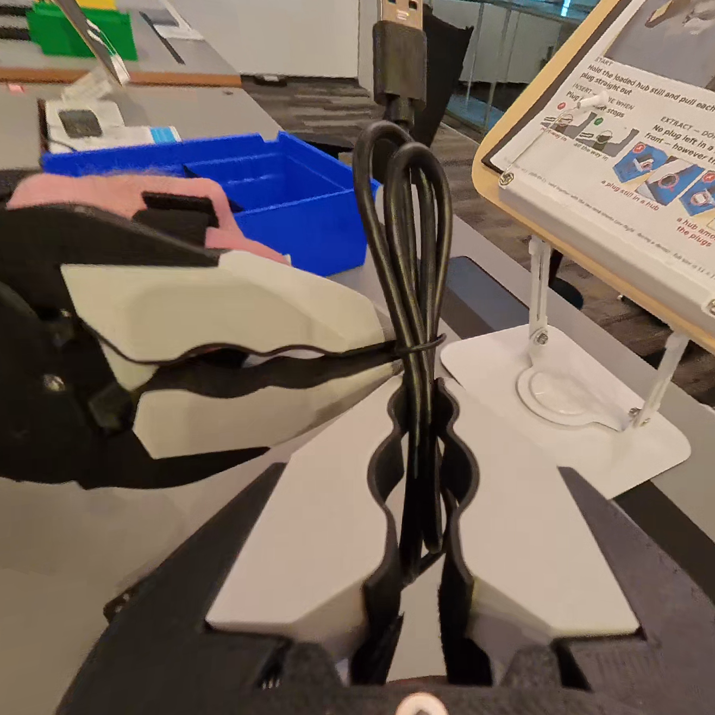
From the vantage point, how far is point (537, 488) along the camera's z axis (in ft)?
0.27

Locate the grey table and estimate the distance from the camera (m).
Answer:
[11,578], 0.286 m

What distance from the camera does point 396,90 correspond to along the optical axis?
0.13 metres

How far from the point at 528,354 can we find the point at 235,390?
394mm

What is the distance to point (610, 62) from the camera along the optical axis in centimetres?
35.3

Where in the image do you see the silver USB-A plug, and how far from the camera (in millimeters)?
(400, 2), 135 millimeters

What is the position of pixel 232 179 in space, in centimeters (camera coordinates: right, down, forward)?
(-15.9, -22.6, 66.1)

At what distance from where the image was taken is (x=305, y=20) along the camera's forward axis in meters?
4.84

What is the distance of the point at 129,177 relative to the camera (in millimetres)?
177

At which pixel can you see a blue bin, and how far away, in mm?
(264,183), 685 mm

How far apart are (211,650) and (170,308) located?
96 mm

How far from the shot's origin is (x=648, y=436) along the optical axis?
37.2 centimetres

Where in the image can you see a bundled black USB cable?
(408,262)

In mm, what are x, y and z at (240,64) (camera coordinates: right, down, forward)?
(-1029, -2682, 4839)

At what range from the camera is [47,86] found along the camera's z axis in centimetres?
164.3

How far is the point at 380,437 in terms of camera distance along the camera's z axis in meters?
0.10

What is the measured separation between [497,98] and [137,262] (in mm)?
5805

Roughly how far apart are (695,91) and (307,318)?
340 mm

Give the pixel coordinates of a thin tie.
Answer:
[420, 347]
